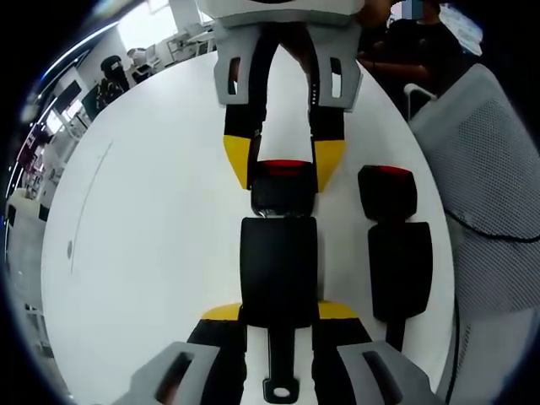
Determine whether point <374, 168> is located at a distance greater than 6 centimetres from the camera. yep
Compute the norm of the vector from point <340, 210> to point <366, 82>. 27.9 centimetres
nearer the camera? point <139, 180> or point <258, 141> point <258, 141>
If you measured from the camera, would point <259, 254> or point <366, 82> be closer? point <259, 254>
